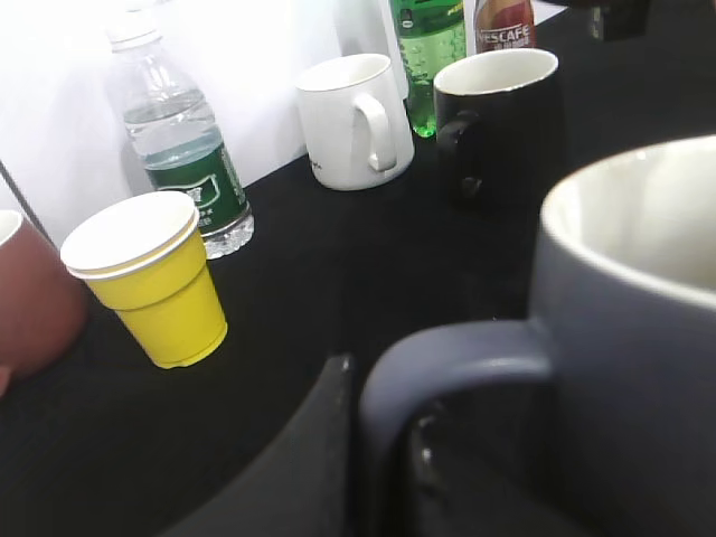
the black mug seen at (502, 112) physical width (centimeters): 8.1
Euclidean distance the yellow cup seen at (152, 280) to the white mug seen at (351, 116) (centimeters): 20.2
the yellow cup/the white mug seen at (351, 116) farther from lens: white mug
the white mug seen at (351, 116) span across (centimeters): 8.6
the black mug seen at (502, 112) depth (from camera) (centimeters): 33.6
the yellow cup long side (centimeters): 9.9
